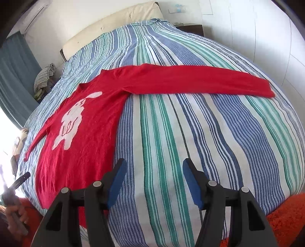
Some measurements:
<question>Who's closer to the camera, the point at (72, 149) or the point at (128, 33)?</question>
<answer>The point at (72, 149)</answer>
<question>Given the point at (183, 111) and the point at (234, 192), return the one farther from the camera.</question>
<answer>The point at (183, 111)</answer>
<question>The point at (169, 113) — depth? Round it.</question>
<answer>20 centimeters</answer>
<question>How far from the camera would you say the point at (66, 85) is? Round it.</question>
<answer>66 centimeters</answer>
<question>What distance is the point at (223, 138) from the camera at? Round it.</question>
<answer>14 centimeters</answer>
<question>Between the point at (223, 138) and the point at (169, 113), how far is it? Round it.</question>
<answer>10 centimeters</answer>
